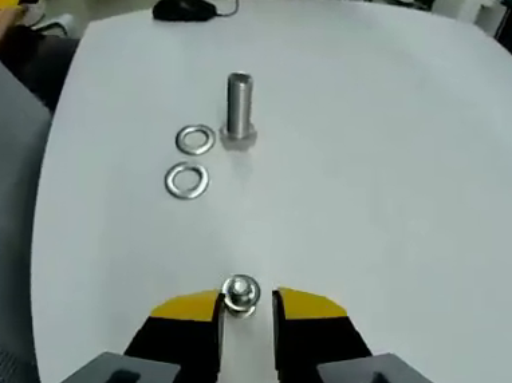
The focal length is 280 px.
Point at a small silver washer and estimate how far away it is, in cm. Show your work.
Pixel: (186, 166)
Endpoints: (165, 180), (208, 180)
Span in pixels = 208 - 165 = 43 px
Real span ≈ 3.5 cm
Distance = focal length × real span / span in pixels = 280 × 3.5 / 43 = 22.8 cm
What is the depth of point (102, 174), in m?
0.229
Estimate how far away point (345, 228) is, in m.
0.205
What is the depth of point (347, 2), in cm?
54.2
